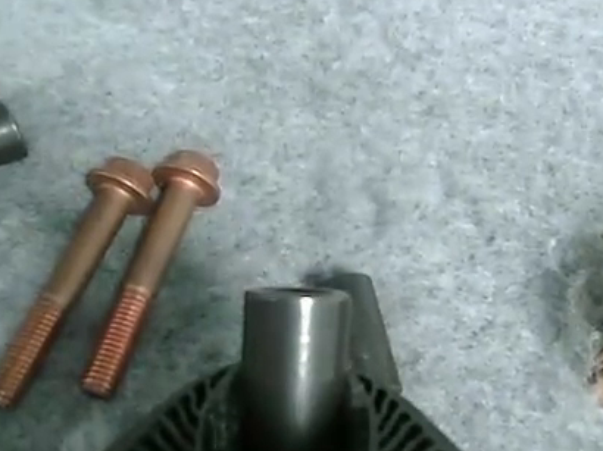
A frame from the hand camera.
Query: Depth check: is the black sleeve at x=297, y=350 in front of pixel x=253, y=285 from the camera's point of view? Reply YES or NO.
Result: YES.
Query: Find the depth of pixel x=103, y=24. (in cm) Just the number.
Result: 23.2
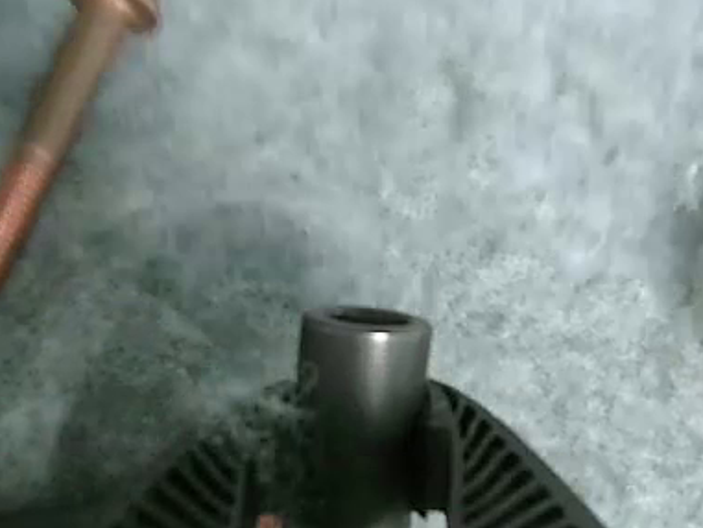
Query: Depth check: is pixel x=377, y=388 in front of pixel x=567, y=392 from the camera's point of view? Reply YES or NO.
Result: YES.
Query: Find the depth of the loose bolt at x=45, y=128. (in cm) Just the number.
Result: 15.8
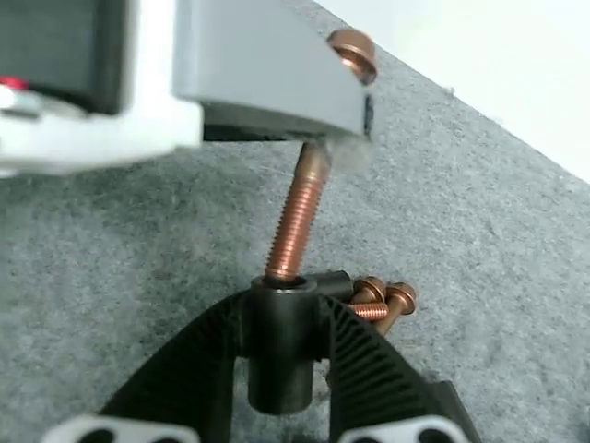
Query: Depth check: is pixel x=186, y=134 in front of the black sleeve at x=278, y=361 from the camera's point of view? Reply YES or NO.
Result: YES.
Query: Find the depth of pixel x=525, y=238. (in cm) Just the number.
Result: 31.0
